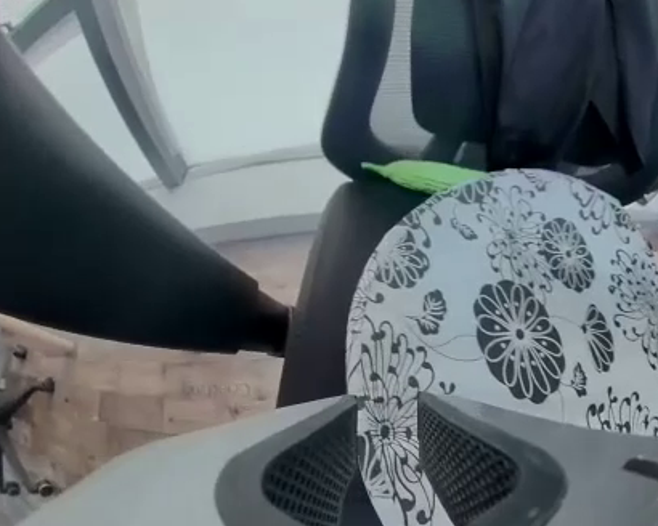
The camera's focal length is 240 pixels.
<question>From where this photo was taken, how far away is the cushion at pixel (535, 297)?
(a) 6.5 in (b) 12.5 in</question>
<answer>a</answer>
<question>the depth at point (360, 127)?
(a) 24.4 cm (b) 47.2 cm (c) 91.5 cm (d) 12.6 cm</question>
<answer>a</answer>
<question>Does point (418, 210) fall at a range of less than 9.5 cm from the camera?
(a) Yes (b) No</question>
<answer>b</answer>
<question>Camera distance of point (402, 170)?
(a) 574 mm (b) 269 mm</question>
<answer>b</answer>
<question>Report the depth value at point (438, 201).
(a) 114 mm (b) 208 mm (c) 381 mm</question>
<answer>b</answer>
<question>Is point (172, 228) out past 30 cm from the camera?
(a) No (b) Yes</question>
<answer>a</answer>
